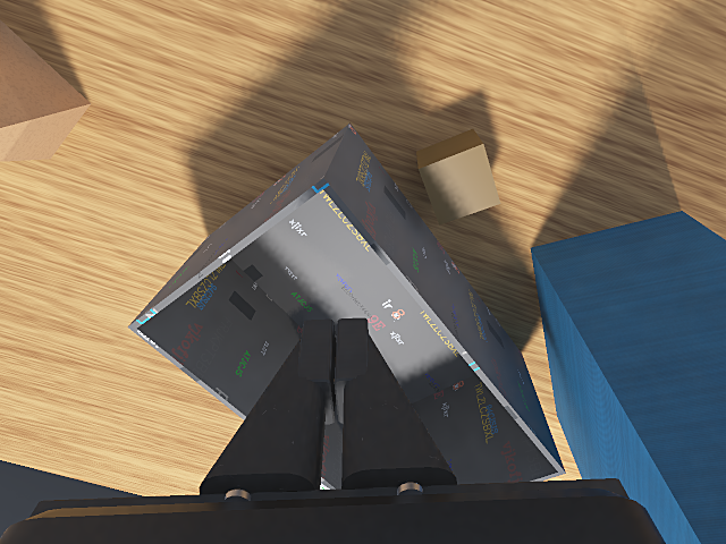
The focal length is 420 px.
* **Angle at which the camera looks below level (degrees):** 59 degrees
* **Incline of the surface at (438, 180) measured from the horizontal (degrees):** 0 degrees
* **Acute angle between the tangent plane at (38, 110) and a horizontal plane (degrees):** 90 degrees
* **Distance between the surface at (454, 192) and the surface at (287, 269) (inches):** 4.7in
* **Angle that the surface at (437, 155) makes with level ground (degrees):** 89 degrees
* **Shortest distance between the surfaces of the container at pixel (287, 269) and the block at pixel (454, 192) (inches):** 0.5in
